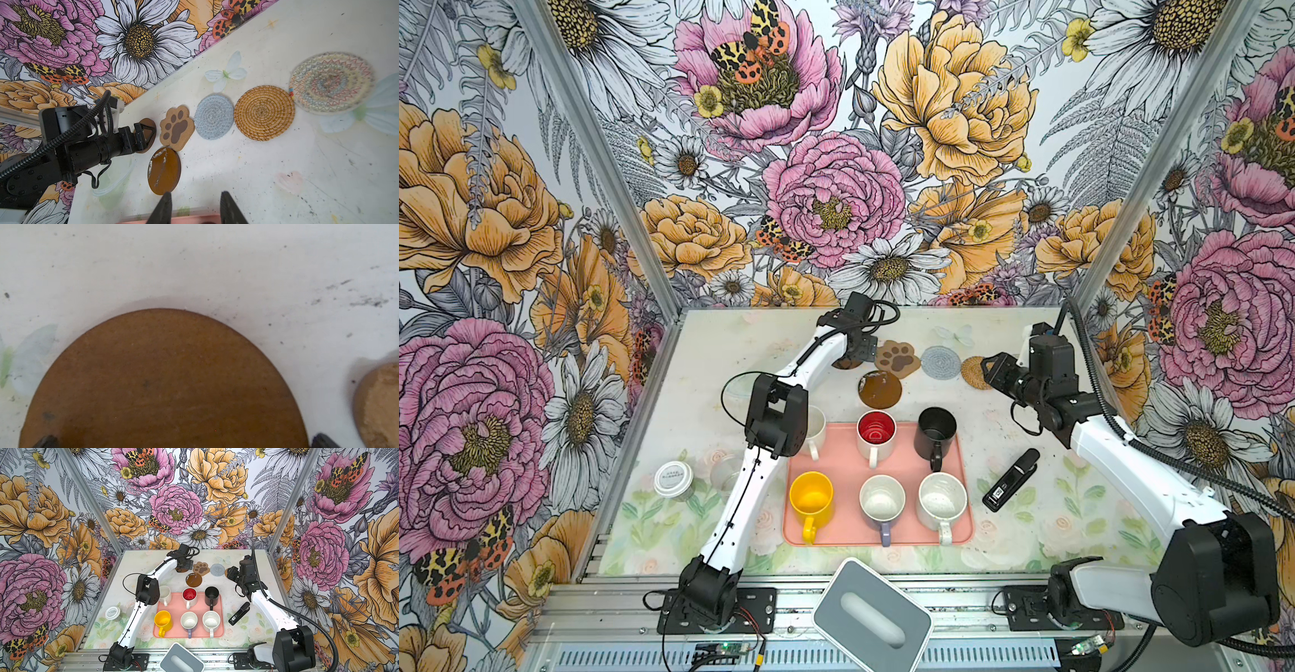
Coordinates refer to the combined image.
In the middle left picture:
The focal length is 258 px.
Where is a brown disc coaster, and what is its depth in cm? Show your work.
Location: (166, 381)
Edges: (23, 425), (304, 425)
Apparent size = 304 − 23 = 281 px
Actual size ≈ 10.0 cm
Depth = focal length × actual size ÷ apparent size = 258 × 10.0 ÷ 281 = 9.2 cm
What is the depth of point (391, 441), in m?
0.10
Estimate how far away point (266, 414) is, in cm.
8.8
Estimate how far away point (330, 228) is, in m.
0.11
